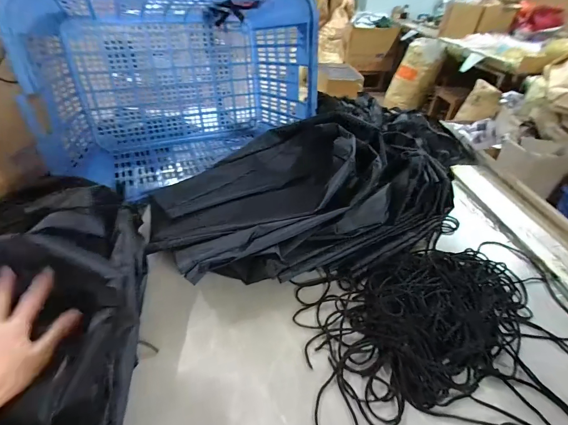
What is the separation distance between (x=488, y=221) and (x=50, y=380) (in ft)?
2.616

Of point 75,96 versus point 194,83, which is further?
point 194,83

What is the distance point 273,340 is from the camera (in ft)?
1.491

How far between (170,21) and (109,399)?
0.831 meters

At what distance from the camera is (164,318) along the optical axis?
0.470 metres

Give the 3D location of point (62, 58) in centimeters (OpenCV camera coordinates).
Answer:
(-51.4, -35.8, 71.9)

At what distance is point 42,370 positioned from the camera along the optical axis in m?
0.324

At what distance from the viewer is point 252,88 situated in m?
0.951

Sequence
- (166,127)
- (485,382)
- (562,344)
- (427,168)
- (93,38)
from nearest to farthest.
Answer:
(485,382)
(562,344)
(427,168)
(93,38)
(166,127)

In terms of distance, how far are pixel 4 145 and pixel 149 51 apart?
399 mm

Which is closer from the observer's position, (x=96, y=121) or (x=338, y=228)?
(x=338, y=228)

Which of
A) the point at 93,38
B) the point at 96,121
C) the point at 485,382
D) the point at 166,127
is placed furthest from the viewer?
the point at 166,127

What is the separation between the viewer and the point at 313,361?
43.7cm

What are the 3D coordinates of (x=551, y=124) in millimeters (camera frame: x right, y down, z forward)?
(1288, -424, 1491)

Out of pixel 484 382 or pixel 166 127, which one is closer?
pixel 484 382

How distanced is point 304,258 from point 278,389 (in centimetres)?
20.4

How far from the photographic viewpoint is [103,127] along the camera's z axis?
832mm

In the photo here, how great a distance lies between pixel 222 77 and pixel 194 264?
64.4 centimetres

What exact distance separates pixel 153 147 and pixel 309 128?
0.499 m

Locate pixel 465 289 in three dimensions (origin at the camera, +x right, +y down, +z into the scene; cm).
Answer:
(29.7, 12.6, 50.7)

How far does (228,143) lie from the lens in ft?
3.125

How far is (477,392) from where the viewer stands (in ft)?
1.347

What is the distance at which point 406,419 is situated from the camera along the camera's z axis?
0.382 m
